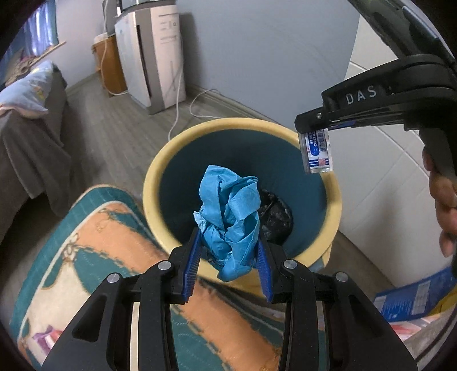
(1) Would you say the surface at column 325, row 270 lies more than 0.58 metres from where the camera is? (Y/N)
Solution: N
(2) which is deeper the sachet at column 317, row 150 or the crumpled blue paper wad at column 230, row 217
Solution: The sachet lies farther out.
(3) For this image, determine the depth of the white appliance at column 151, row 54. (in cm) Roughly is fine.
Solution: The white appliance at column 151, row 54 sits about 56 centimetres away.
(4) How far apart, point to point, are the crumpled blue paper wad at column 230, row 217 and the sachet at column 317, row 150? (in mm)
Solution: Straight line: 106 millimetres.
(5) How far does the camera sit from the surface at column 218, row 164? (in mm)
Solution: The camera is 332 millimetres from the surface at column 218, row 164.
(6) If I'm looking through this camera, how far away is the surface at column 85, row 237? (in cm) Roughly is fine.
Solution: The camera is 18 centimetres from the surface at column 85, row 237.
